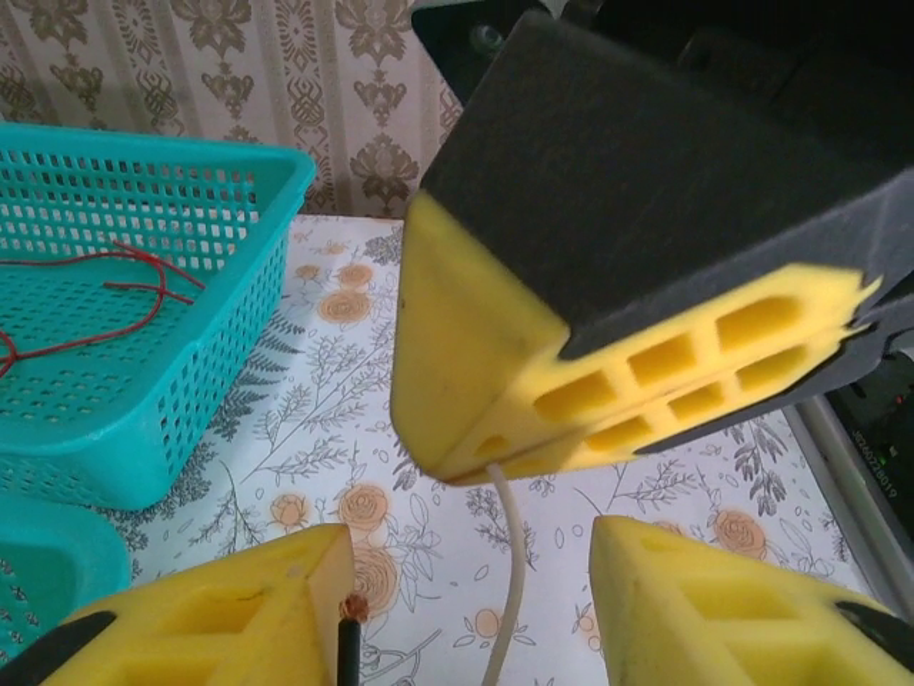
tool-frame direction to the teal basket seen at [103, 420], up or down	Down.
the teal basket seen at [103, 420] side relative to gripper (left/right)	Left.
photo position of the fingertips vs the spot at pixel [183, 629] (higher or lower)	Higher.
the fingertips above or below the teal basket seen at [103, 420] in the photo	Below.
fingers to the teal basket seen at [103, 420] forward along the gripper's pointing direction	10.1 cm.
